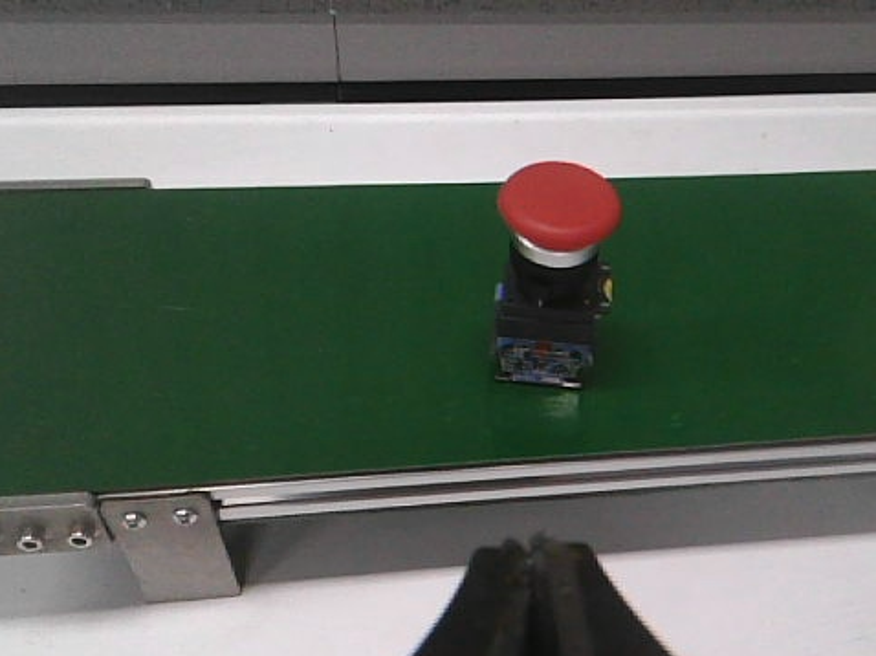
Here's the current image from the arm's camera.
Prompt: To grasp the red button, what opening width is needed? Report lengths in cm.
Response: 3.7 cm

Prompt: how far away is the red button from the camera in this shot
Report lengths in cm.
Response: 27.4 cm

